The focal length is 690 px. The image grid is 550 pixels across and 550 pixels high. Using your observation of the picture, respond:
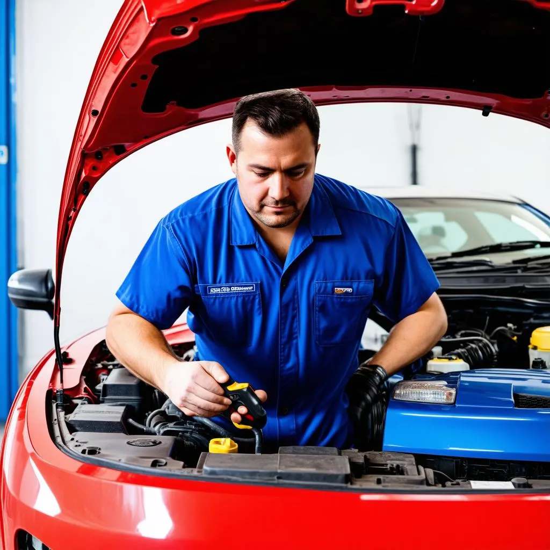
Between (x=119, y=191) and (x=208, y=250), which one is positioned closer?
(x=208, y=250)

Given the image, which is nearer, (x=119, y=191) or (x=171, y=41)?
(x=171, y=41)

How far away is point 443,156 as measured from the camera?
5.78m

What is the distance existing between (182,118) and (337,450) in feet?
2.74

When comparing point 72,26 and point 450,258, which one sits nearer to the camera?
point 450,258

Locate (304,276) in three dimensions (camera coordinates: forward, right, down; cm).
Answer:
(180, 8, 0)

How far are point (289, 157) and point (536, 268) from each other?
5.12 ft

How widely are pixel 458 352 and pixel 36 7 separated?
3759 millimetres

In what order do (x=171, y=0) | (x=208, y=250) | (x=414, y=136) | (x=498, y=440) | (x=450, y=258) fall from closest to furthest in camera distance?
1. (x=171, y=0)
2. (x=498, y=440)
3. (x=208, y=250)
4. (x=450, y=258)
5. (x=414, y=136)

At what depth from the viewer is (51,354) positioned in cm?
217

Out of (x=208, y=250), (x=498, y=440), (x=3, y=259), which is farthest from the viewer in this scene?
(x=3, y=259)

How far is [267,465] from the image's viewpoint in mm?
1263

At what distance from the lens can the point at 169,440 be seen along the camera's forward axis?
1466mm

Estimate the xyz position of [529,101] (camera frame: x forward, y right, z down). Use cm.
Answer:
(164, 60, -41)

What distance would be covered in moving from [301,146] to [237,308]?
448 millimetres

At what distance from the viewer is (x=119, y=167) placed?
4.90m

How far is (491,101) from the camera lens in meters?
1.66

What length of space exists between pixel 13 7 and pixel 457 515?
4.32 meters

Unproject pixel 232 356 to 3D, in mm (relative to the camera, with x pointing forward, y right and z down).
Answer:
(1823, -113, 215)

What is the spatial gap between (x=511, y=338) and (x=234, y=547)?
1552 mm

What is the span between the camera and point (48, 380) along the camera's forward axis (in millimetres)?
1909

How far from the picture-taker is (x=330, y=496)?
46.9 inches

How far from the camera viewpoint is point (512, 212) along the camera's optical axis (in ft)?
10.1
